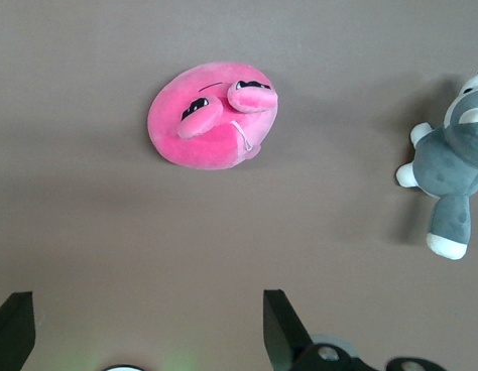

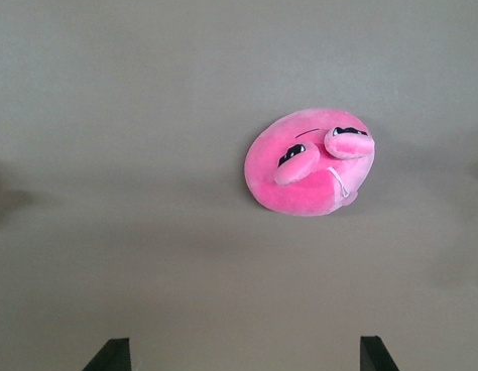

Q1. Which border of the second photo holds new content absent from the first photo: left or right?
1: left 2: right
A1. 1

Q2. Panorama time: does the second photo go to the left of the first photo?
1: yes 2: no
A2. 1

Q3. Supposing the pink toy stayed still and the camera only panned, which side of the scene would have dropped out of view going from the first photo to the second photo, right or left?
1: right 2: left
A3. 1

